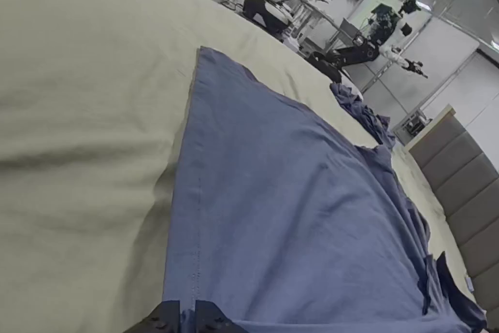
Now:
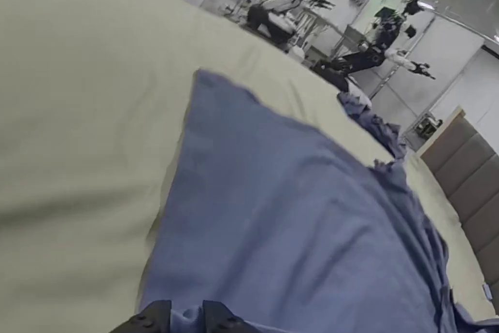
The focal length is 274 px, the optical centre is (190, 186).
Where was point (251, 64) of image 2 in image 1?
[249, 48]
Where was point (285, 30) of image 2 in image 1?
[280, 20]
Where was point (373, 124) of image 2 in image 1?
[363, 115]
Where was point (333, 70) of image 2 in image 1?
[326, 62]
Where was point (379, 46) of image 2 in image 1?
[374, 42]
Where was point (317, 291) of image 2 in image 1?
[311, 248]
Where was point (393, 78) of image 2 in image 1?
[386, 74]
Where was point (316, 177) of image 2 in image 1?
[309, 151]
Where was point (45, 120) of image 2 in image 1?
[62, 80]
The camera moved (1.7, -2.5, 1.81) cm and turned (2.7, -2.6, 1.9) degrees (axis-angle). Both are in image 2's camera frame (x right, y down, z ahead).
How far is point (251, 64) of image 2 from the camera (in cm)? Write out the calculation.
In image 1: (249, 48)
Lens distortion: too large to triangulate
Estimated depth ≈ 61.1 cm
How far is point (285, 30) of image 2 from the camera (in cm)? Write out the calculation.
In image 1: (280, 20)
Lens distortion: too large to triangulate
Estimated depth ≈ 345.2 cm
